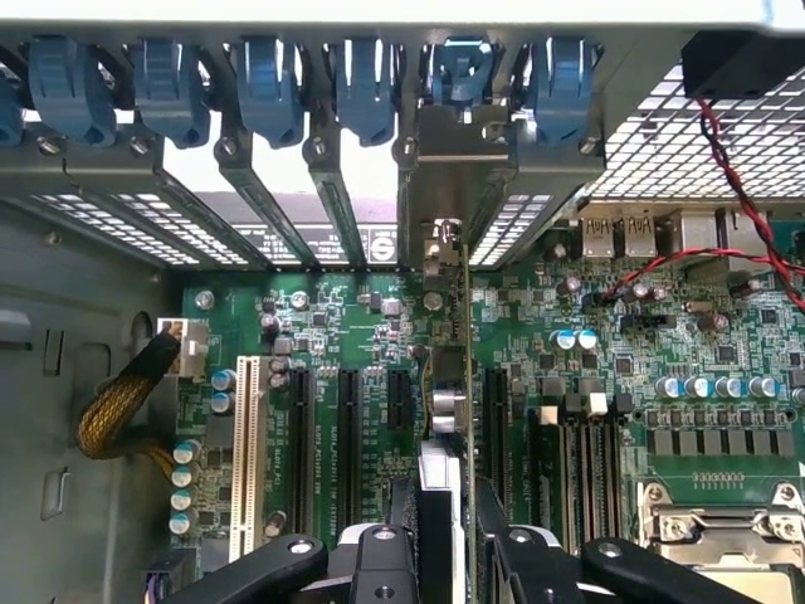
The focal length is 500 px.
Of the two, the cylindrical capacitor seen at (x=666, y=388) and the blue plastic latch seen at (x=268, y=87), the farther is the cylindrical capacitor.
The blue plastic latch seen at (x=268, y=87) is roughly 0.5 inches across.
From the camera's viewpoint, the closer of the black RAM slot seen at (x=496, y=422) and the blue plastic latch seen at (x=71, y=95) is the blue plastic latch.
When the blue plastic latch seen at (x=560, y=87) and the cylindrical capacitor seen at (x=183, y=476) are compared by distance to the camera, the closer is the blue plastic latch.
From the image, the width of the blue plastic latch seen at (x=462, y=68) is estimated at 0.5 inches.
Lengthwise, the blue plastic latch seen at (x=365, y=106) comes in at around 0.8 inches.
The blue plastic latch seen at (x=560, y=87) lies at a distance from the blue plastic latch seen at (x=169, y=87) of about 3.1 inches.
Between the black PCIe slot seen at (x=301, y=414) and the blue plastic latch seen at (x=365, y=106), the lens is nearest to the blue plastic latch.
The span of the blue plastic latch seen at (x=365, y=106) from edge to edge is 0.4 inches.
